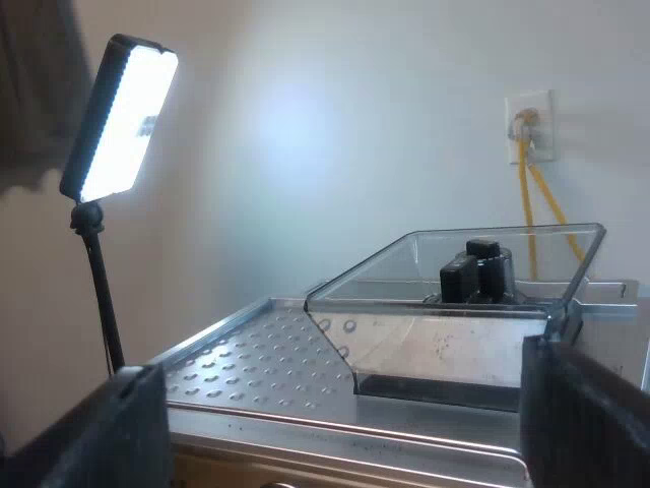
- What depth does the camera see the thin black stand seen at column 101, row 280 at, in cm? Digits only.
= 115.8
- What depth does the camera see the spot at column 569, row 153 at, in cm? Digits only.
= 106.6
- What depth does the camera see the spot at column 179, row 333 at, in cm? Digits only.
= 159.1
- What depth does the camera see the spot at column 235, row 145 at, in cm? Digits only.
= 137.4
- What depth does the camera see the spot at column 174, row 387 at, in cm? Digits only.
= 39.1
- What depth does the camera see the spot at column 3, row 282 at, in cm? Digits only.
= 192.7
